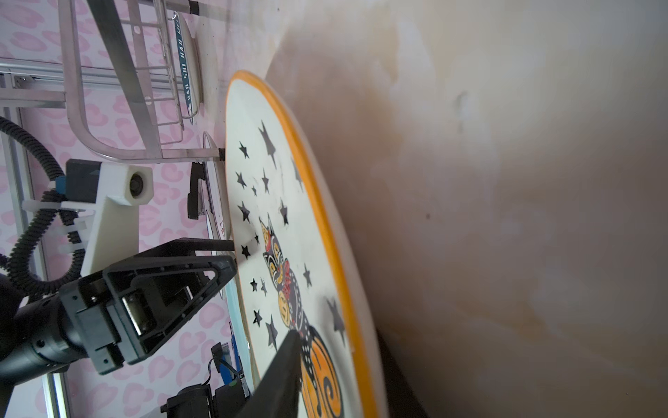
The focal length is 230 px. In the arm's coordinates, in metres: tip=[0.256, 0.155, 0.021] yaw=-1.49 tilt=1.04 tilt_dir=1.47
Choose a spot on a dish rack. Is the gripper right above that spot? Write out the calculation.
Dish rack: pixel (133, 74)
Where the gripper would land: (329, 344)
Error right in the picture ≈ -0.171 m
Error up in the picture ≈ 0.113 m
Picture right, in the arm's axes = (cos(yaw), sin(yaw)) = (cos(-1.49), sin(-1.49)) = (0.081, -0.997)
Picture up, in the arm's axes = (-sin(yaw), cos(yaw)) = (0.997, 0.081)
Move = error right × picture right + error up × picture up = -0.171 × (0.081, -0.997) + 0.113 × (0.997, 0.081) = (0.099, 0.180) m
New position = tip + move = (0.256, 0.155) + (0.099, 0.180) = (0.355, 0.335) m
Length of the move = √(0.099² + 0.180²) = 0.205 m
Lined up (within 0.02 m)? 0.205 ≥ 0.02, so no
